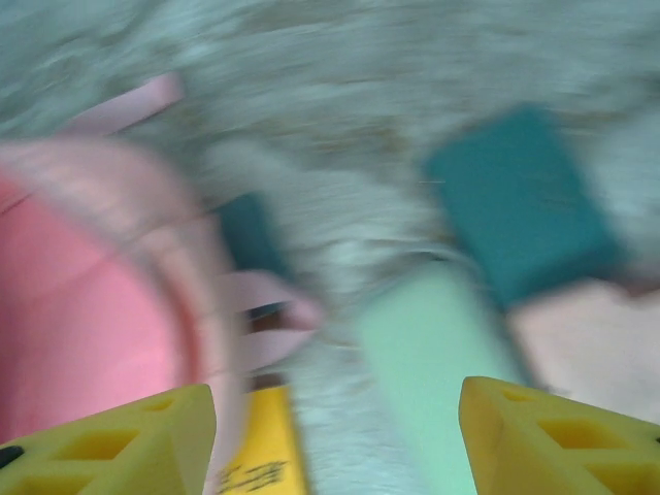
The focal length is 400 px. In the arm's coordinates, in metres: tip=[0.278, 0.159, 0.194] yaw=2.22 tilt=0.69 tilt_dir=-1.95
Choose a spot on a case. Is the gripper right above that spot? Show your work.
Case: pixel (433, 361)
Spot straight below the gripper: (434, 342)
Error right in the image ~ -0.001 m
Error up in the image ~ -0.009 m
Image right, in the arm's axes = (cos(yaw), sin(yaw)) = (cos(2.22), sin(2.22)) = (-0.605, 0.797)
Image up, in the arm's axes = (-sin(yaw), cos(yaw)) = (-0.797, -0.605)
Move = error right * image right + error up * image up = -0.001 * (-0.605, 0.797) + (-0.009) * (-0.797, -0.605) = (0.008, 0.005) m
New position = tip + move = (0.278, 0.159) + (0.008, 0.005) = (0.286, 0.164) m
Length of the move = sqrt(0.008**2 + 0.005**2) = 0.009 m
Lined up (within 0.02 m)? 0.009 < 0.02, so yes
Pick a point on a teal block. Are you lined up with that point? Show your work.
Teal block: pixel (516, 201)
Spot straight below the gripper: (434, 342)
Error right in the image ~ 0.047 m
Error up in the image ~ 0.079 m
Image right, in the arm's axes = (cos(yaw), sin(yaw)) = (cos(2.22), sin(2.22)) = (-0.605, 0.797)
Image up, in the arm's axes = (-sin(yaw), cos(yaw)) = (-0.797, -0.605)
Move = error right * image right + error up * image up = 0.047 * (-0.605, 0.797) + 0.079 * (-0.797, -0.605) = (-0.091, -0.010) m
New position = tip + move = (0.278, 0.159) + (-0.091, -0.010) = (0.187, 0.149) m
Length of the move = sqrt((-0.091)**2 + (-0.010)**2) = 0.092 m
Lined up (within 0.02 m)? 0.092 >= 0.02, so no
